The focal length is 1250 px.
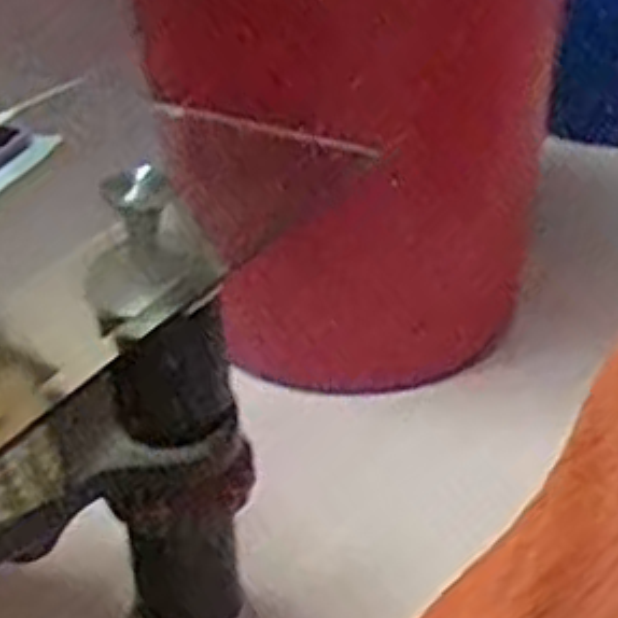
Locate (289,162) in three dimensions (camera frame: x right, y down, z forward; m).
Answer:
(-0.015, -0.111, 0.952)

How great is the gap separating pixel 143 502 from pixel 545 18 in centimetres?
75.2

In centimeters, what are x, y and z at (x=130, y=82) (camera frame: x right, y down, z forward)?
(-16.1, -20.4, 112.1)

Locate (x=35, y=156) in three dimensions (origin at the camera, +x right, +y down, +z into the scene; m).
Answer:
(-0.198, -0.111, 0.899)

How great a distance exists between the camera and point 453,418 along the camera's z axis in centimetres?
171.4

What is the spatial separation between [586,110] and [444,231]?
45.4 centimetres

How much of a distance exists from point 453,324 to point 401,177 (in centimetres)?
23.0

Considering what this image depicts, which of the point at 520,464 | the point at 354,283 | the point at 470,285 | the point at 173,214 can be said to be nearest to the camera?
the point at 173,214

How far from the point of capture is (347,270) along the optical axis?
1.285 m

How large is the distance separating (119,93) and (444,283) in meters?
0.463

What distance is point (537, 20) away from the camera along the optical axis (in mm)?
1366

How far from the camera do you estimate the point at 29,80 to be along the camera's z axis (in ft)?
5.006

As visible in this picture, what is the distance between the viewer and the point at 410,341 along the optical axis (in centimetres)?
141.2

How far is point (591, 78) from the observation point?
5.625 ft

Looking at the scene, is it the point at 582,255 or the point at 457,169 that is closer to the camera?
the point at 457,169

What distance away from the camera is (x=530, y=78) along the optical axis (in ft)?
4.527

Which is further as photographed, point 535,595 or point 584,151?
point 584,151

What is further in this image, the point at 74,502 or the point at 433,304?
the point at 433,304

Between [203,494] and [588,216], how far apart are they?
92.5 centimetres

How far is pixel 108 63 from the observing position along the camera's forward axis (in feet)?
3.537

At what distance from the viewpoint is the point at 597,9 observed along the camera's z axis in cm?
169.0

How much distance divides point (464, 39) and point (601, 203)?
0.542m

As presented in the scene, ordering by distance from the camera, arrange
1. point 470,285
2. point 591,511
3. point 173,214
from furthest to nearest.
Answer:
point 470,285 > point 173,214 > point 591,511
